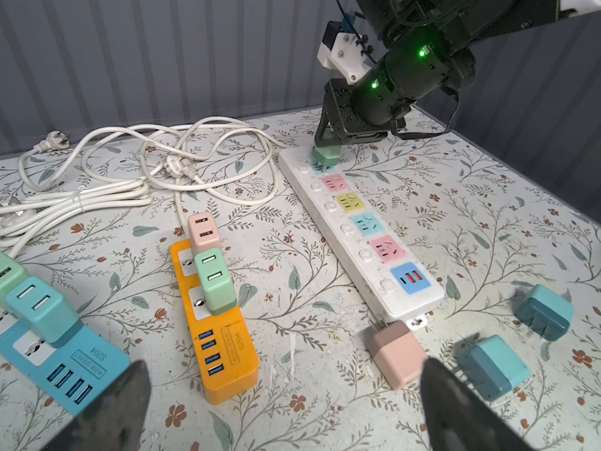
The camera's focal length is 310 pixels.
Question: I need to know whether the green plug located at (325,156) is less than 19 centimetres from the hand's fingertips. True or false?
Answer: false

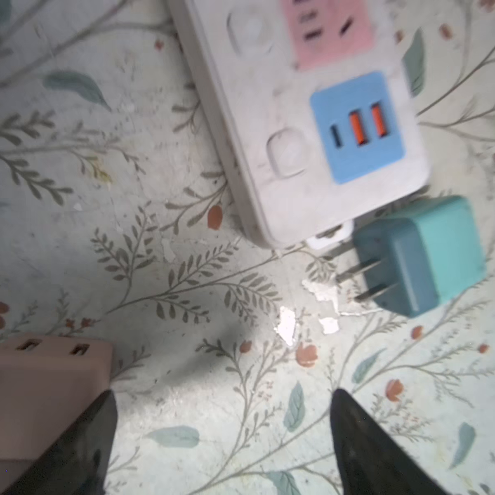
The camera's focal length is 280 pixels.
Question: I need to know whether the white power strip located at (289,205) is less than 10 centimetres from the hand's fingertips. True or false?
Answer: true

